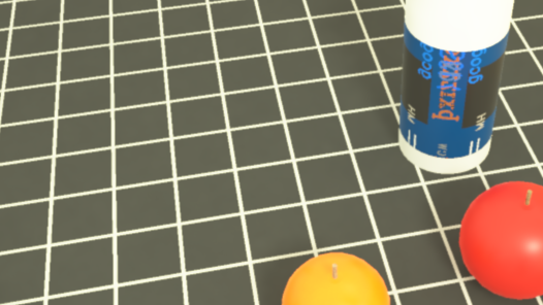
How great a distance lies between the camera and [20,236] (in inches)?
21.09

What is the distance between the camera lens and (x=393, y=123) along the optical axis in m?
0.58

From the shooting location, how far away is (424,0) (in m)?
0.47

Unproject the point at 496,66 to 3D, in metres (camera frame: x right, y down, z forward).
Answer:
(0.139, -0.053, 0.490)

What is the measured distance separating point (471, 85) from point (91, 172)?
0.874 ft

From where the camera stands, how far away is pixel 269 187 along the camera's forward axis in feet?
1.80

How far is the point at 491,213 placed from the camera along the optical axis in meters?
0.44

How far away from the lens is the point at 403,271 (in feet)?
1.61

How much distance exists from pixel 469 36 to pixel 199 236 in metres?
0.21

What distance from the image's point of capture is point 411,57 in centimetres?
49.8

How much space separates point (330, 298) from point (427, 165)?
164 mm

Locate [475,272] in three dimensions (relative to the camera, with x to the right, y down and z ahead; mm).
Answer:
(116, 69, 451)

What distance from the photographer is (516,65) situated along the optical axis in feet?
2.04

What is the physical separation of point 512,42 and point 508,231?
0.847 feet
